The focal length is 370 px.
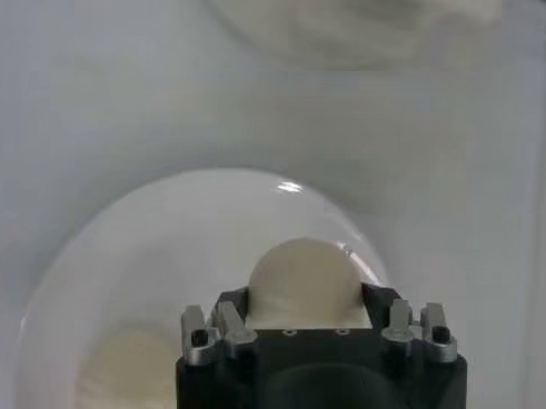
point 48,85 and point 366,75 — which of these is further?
point 366,75

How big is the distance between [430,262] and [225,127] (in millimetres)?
252

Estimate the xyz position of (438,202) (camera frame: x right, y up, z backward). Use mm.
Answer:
(178, 2, -383)

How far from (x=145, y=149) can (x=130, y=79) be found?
2.34 inches

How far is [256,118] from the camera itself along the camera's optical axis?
338 millimetres

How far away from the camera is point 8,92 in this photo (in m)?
0.291

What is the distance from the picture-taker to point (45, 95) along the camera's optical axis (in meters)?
0.297

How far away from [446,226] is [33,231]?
1.260 feet

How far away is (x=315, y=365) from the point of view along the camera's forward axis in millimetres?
137

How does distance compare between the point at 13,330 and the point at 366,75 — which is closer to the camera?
the point at 13,330

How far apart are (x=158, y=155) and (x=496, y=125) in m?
0.368

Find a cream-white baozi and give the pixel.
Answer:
(305, 281)

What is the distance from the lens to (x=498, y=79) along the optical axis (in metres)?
0.409

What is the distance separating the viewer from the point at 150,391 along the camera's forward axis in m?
0.299

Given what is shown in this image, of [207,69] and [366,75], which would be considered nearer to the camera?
[207,69]

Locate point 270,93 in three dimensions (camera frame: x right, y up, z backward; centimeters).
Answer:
(-0.1, 10.2, -34.2)

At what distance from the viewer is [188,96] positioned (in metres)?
0.324

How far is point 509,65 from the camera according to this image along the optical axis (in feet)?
1.358
